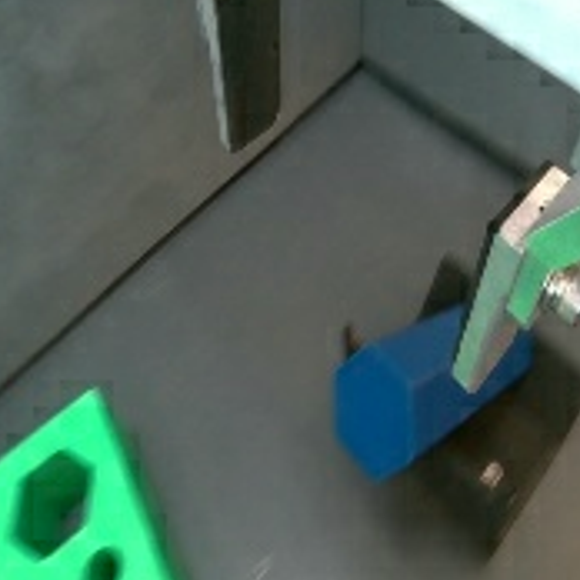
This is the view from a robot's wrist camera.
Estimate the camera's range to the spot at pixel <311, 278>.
435mm.
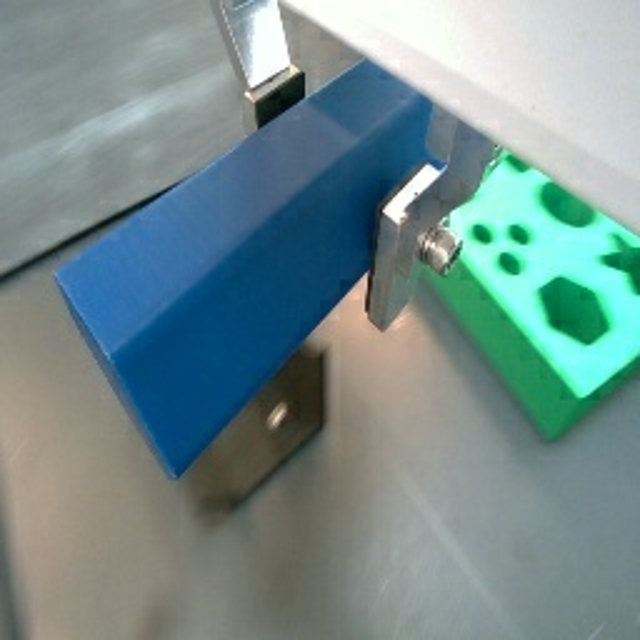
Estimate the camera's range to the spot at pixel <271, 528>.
270mm.
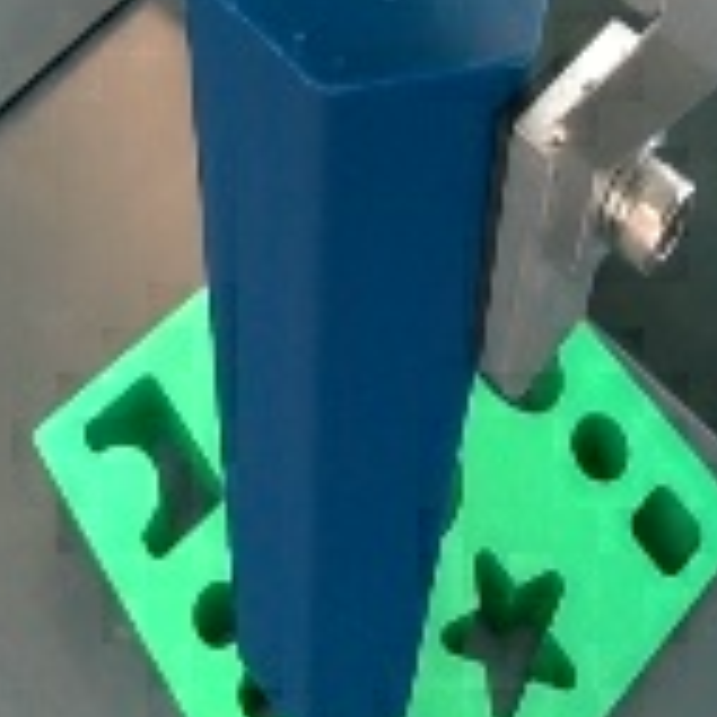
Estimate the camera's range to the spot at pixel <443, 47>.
116mm.
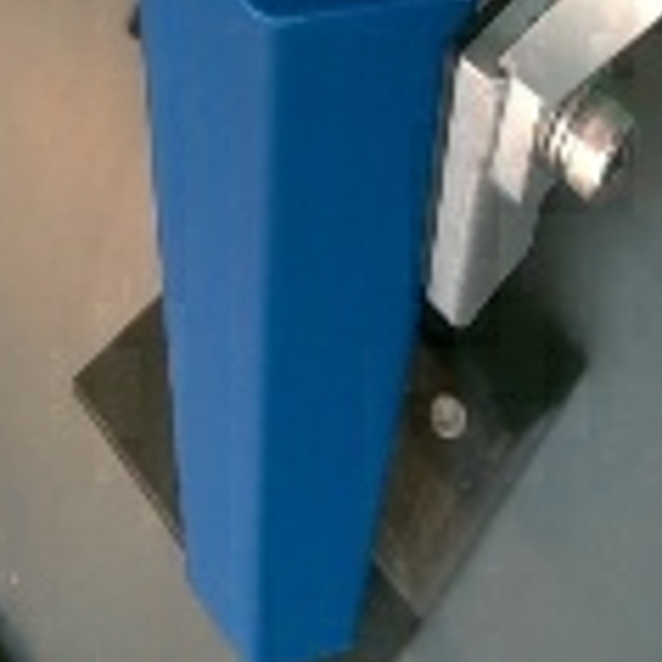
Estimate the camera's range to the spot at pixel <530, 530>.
257mm.
